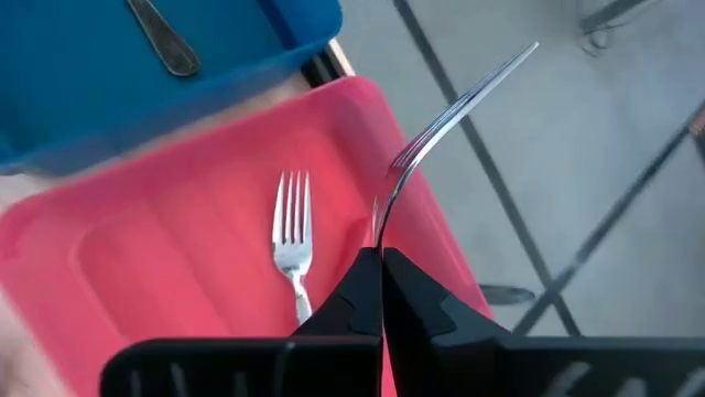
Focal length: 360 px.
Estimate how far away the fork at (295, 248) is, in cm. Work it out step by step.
Real size ~ 2.5 cm
Opposite edges: (273, 248), (312, 248)
Size in pixels = 312 - 273 = 39 px
Distance = focal length * real size / size in pixels = 360 * 2.5 / 39 = 23.1 cm
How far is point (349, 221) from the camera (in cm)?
25.0
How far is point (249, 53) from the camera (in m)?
0.236
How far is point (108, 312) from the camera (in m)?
0.186
